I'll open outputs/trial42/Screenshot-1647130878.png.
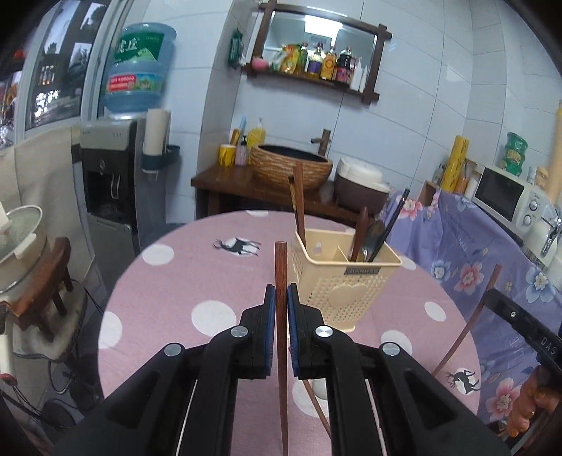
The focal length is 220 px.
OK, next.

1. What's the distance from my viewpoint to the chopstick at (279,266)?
Around 11.3 centimetres.
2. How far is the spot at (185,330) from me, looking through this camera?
It's about 27.0 centimetres away.
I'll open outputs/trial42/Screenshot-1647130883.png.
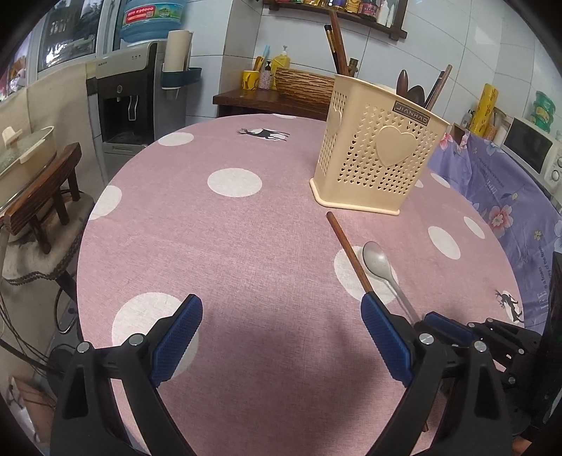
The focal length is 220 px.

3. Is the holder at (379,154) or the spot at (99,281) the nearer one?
That would be the spot at (99,281).
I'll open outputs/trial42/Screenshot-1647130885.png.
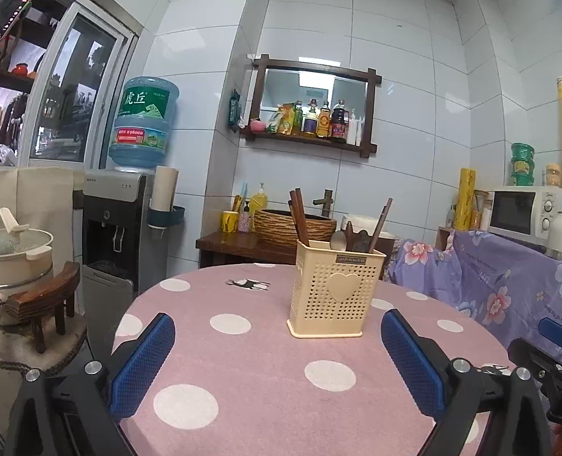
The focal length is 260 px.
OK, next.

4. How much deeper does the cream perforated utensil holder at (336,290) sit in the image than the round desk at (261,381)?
About 11.6 centimetres.
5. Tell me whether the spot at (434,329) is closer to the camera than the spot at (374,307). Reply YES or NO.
YES
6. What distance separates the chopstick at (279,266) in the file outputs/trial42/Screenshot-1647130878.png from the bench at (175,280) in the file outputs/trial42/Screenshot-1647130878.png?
About 30.9 centimetres apart.
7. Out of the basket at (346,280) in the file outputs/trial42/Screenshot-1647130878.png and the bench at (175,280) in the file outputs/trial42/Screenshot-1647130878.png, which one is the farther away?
The farther one is the bench.
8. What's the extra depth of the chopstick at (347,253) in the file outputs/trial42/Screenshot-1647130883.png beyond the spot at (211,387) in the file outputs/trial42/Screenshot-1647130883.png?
Close to 10.1 centimetres.
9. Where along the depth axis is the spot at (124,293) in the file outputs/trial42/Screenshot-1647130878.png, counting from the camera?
Looks like 28.5 centimetres.
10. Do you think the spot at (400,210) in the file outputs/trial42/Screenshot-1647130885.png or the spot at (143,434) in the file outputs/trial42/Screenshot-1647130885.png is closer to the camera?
The spot at (143,434) in the file outputs/trial42/Screenshot-1647130885.png is closest.
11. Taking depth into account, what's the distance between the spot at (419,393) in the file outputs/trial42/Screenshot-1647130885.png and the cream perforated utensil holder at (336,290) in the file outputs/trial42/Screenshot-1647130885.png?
~32.9 centimetres
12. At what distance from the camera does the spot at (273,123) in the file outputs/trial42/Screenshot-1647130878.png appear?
Close to 110.6 centimetres.
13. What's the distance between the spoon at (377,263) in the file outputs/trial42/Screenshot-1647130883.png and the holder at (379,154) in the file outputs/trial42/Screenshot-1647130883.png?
That's roughly 11.9 centimetres.
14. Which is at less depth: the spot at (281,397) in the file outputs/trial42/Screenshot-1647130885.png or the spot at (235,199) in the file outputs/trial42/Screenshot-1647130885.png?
The closer one is the spot at (281,397) in the file outputs/trial42/Screenshot-1647130885.png.
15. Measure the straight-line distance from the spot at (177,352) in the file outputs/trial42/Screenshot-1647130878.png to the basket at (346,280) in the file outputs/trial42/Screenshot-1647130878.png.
About 21.8 centimetres, straight-line.
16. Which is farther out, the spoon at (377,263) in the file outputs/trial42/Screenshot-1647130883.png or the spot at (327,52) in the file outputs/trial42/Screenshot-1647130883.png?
It's the spot at (327,52) in the file outputs/trial42/Screenshot-1647130883.png.
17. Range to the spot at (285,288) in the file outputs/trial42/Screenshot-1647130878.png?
Looks like 11.5 centimetres.
